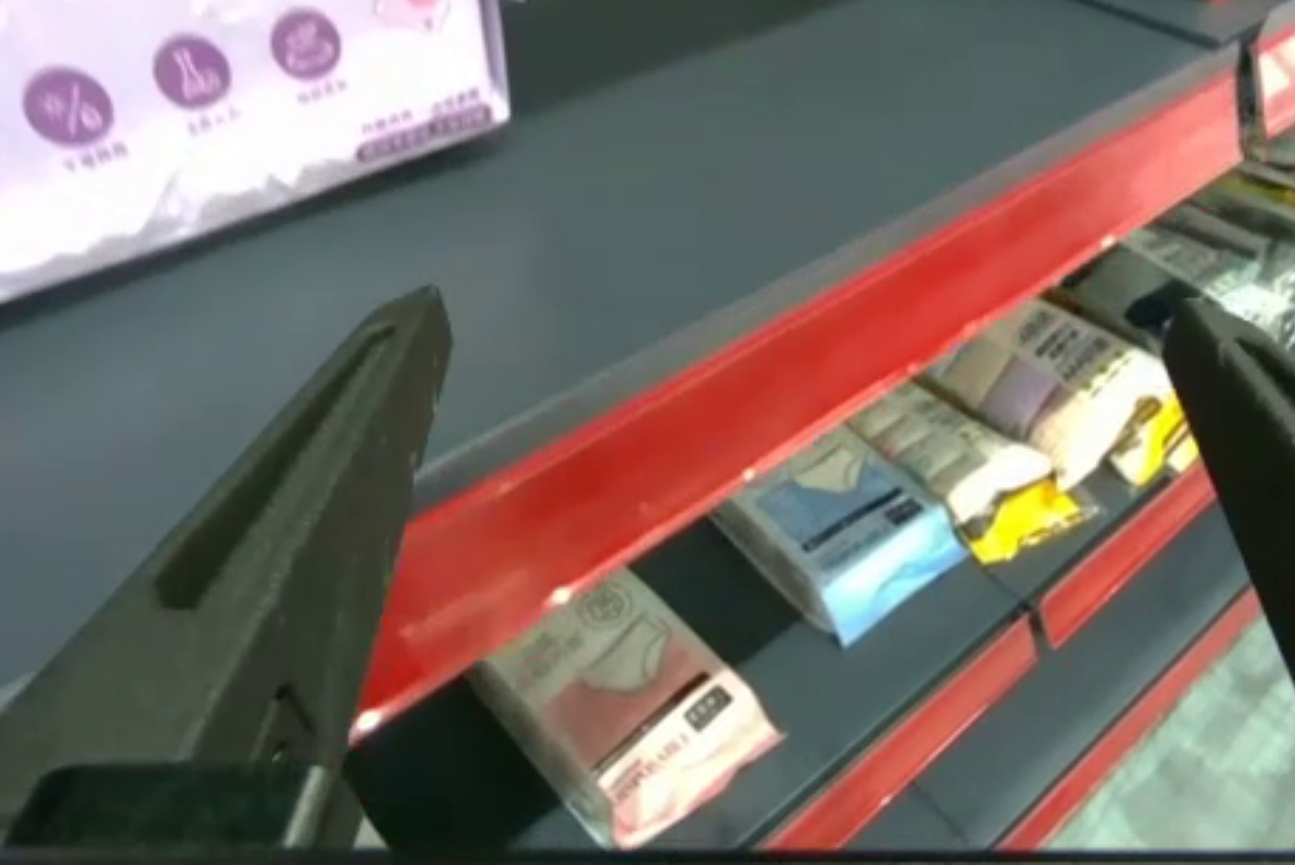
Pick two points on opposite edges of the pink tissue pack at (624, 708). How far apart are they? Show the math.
Physical span ≈ 12.8 cm
Opposite edges: (542, 773), (704, 645)
Apparent span = √((704 - 542)² + (773 - 645)²) = 206 px
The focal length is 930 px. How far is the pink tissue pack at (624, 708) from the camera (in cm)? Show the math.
Depth = focal length · physical span / apparent span = 930 · 12.8 / 206 = 57.8 cm
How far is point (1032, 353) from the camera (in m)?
0.771
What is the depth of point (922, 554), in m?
0.674
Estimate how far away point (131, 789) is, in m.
0.063
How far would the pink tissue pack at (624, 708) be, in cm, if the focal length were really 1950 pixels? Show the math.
Depth = focal length · physical span / apparent span = 1950 · 12.8 / 206 = 121.2 cm
